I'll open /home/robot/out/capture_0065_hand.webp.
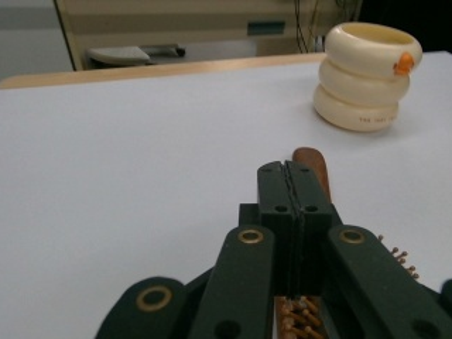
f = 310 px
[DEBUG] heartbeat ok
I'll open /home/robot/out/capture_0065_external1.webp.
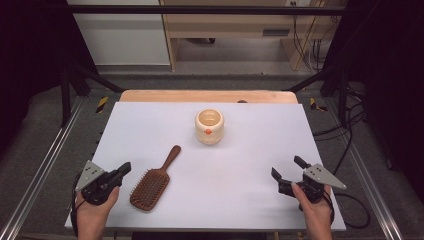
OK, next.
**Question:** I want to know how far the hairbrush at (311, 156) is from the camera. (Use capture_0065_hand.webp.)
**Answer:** ~11 inches

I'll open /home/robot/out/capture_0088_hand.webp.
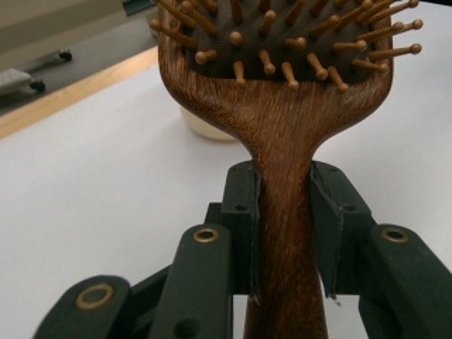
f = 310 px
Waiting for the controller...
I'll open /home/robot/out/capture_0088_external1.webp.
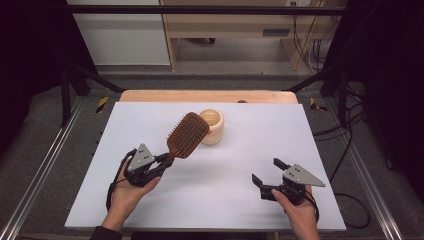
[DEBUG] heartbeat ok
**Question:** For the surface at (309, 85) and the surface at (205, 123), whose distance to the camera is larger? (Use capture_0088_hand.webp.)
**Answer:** The surface at (205, 123)

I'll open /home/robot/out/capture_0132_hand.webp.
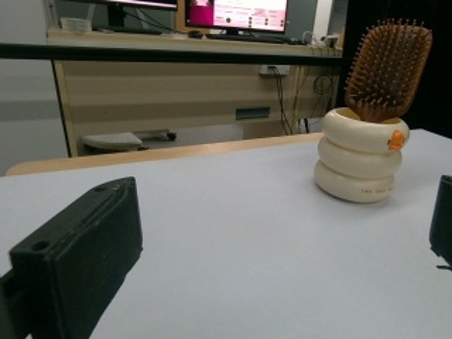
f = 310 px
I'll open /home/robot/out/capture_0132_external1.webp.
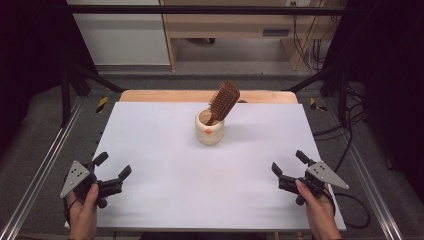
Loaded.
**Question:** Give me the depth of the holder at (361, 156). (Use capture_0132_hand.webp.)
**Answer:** ~13 inches

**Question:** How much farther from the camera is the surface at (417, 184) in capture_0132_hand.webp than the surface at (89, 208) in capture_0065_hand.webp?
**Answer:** 7 inches

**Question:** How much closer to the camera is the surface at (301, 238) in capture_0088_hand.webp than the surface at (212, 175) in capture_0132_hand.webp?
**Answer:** 13 inches

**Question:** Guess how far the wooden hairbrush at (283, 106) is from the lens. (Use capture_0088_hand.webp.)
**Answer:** ~3 inches

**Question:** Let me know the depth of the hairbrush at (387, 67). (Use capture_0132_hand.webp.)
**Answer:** ~14 inches

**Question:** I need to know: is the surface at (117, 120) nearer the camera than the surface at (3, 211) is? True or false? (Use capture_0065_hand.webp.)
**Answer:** False

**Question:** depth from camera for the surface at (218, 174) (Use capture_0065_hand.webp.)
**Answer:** ~11 inches

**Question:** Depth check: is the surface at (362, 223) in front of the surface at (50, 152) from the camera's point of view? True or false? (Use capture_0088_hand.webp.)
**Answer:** True

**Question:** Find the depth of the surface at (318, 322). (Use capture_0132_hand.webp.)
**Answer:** ~8 inches

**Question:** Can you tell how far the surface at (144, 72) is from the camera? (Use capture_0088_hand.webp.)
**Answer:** ~16 inches

